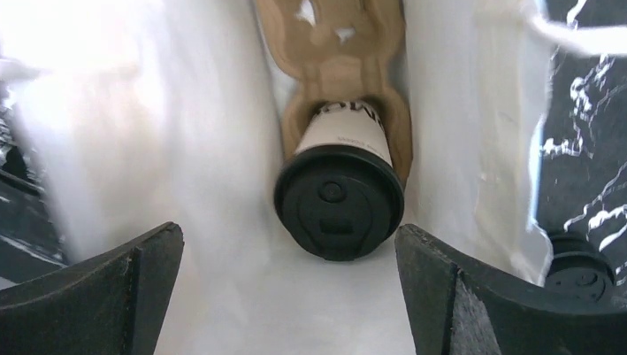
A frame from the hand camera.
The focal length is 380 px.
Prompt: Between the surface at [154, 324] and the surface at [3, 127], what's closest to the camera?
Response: The surface at [154, 324]

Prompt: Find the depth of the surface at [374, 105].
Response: 31.8 cm

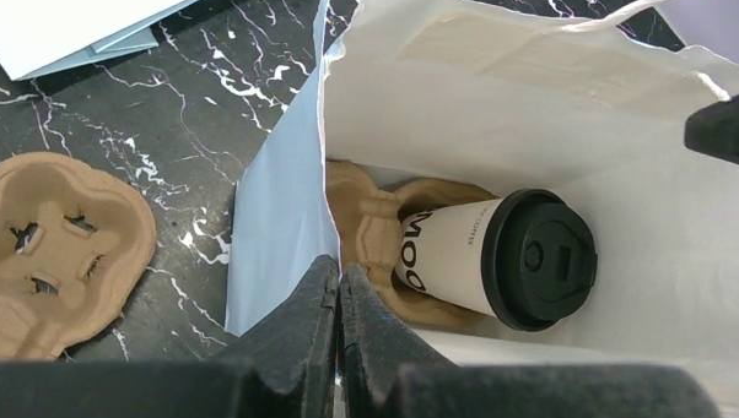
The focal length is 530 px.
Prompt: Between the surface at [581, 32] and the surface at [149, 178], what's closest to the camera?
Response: The surface at [581, 32]

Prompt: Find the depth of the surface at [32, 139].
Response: 35.3 cm

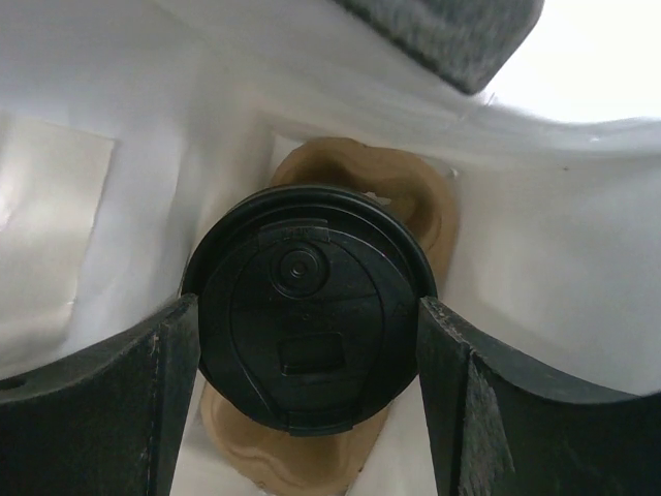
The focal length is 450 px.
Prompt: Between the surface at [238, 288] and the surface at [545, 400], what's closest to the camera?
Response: The surface at [545, 400]

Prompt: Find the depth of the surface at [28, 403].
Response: 6.1 cm

